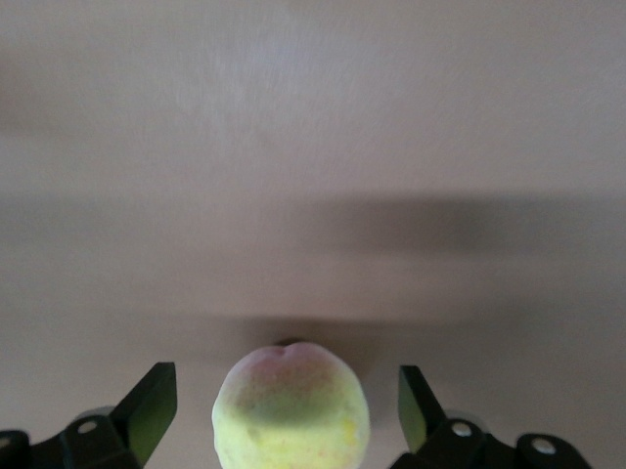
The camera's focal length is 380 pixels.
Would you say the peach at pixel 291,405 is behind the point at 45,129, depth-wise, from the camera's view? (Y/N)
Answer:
N
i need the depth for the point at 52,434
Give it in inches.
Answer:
10.5
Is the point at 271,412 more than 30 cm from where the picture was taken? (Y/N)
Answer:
N
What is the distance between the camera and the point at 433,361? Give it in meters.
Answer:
0.218
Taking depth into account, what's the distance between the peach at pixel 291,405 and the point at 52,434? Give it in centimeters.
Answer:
21.2
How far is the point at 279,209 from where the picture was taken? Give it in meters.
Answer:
0.209
